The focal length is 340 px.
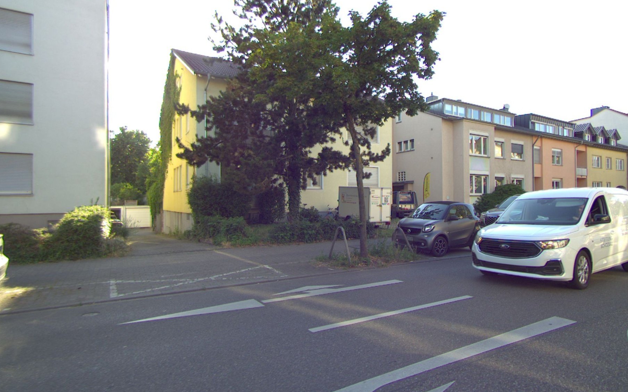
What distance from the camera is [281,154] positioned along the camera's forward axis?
44.3ft

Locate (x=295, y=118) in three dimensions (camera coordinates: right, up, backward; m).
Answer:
(-0.69, 2.71, -12.47)

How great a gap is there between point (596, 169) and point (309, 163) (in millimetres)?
44993

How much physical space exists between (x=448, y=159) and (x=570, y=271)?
2277 cm

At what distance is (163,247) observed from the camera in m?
10.3

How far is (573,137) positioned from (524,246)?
39221mm

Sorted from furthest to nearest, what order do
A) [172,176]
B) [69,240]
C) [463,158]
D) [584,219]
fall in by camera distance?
[463,158]
[172,176]
[69,240]
[584,219]

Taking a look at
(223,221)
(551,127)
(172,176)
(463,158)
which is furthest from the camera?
(551,127)

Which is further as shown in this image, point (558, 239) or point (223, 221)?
point (223, 221)

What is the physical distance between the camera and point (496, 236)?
22.3 ft

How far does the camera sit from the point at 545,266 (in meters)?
6.08

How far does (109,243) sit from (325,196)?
1381 centimetres

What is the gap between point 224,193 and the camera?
15299 mm

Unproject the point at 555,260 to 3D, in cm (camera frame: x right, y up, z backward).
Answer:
(424, -109, -602)

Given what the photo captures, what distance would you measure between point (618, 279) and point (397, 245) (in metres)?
5.09

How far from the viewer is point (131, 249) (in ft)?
32.8

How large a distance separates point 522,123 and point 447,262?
3375 centimetres

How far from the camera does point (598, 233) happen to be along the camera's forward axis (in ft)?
21.3

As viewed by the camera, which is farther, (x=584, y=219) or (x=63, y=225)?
(x=63, y=225)

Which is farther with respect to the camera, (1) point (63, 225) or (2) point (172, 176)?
(2) point (172, 176)

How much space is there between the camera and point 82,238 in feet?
29.4

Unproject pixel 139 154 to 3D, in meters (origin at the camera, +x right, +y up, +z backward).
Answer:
(-32.59, 7.50, -63.72)

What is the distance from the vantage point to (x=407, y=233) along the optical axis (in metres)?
10.3
